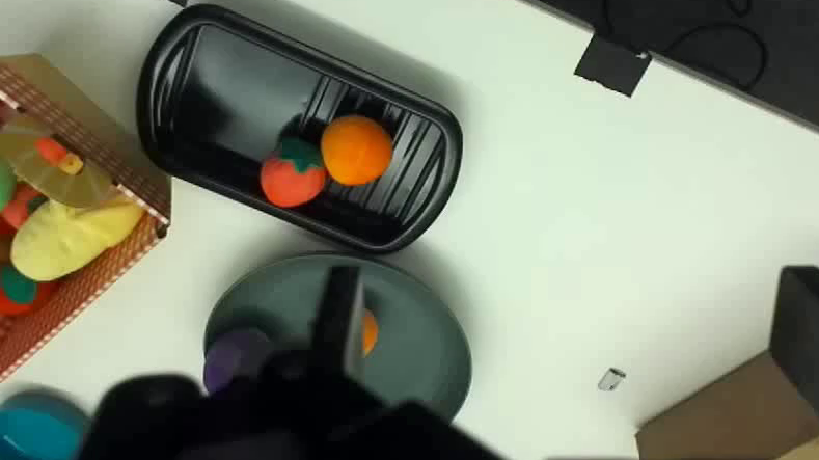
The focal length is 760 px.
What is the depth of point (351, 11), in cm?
57.6
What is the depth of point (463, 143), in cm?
62.5
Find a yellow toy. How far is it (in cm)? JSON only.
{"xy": [66, 235], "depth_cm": 58.9}
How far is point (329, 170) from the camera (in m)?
0.602
